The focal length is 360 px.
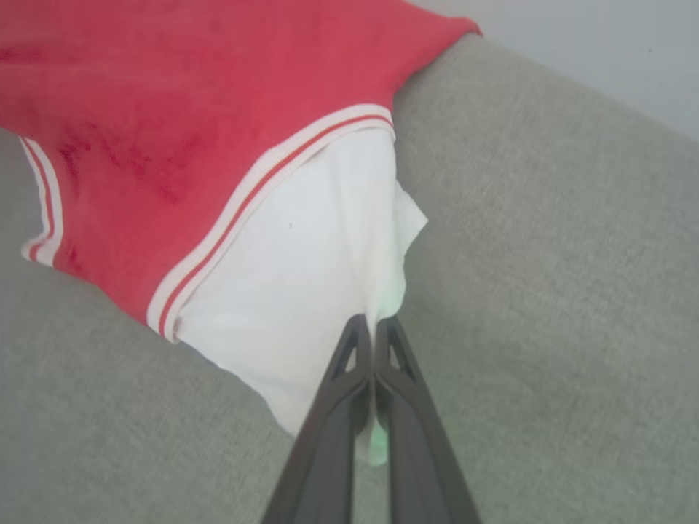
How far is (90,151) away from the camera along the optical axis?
0.649ft

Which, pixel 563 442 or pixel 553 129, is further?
pixel 553 129

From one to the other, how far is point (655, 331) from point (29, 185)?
1.239ft

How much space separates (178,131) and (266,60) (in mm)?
71

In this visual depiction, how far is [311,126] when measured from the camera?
0.641ft

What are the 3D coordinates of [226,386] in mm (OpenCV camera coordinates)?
(-62, 63, 185)

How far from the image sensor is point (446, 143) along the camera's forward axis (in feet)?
0.75

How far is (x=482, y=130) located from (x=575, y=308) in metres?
0.12

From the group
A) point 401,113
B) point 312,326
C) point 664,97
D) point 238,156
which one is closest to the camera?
point 312,326

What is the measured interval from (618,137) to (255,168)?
24.4 centimetres

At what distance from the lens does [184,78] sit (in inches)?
8.17

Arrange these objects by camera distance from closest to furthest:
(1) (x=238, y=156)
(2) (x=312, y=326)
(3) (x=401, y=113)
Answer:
(2) (x=312, y=326)
(1) (x=238, y=156)
(3) (x=401, y=113)

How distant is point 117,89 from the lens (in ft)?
0.64

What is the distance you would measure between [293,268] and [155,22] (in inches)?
7.55

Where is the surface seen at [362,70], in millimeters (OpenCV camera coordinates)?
(8, -116, 218)

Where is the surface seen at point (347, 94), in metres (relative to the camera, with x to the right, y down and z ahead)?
(-0.001, -0.096, 0.207)

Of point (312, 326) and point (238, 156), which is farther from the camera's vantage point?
point (238, 156)

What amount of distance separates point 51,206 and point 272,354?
15.8 cm

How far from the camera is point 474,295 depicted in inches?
7.66

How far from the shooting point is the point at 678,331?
0.627 ft

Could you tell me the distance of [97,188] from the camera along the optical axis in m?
0.20

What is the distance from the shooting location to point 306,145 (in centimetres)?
19.1
